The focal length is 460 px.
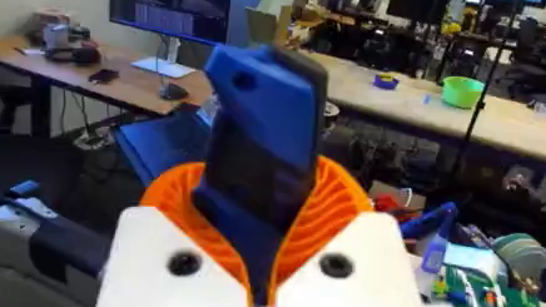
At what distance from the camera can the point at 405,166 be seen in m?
2.79

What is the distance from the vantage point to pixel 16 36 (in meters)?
2.17

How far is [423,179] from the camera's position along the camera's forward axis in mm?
2653

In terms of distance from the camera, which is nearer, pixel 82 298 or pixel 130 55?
pixel 82 298

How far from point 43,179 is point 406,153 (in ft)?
7.39

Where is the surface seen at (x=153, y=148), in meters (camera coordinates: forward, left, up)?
(1.131, 0.299, 0.013)

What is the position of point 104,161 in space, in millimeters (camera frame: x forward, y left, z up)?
(2842, 1065, -48)

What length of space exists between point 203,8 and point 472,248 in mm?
1408

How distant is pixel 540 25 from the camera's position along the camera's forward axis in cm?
651.2

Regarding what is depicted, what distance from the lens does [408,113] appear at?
2144 millimetres

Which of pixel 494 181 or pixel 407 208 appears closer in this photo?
pixel 407 208

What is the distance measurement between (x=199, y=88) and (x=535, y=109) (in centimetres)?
188.5

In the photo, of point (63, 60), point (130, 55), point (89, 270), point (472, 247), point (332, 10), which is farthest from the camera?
point (332, 10)

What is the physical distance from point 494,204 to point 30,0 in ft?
8.22

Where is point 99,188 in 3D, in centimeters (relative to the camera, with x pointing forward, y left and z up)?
(255.7, 98.5, -20.0)

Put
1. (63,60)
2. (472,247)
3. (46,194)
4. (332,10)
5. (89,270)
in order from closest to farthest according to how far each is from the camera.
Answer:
(89,270) → (472,247) → (46,194) → (63,60) → (332,10)

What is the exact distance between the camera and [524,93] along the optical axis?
5.52 m

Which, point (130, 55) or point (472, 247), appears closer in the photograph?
point (472, 247)

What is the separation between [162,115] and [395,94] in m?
1.30

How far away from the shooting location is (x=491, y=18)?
562.5 cm

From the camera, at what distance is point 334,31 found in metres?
4.43

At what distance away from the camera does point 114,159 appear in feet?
9.40

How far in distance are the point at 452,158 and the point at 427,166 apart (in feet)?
0.54
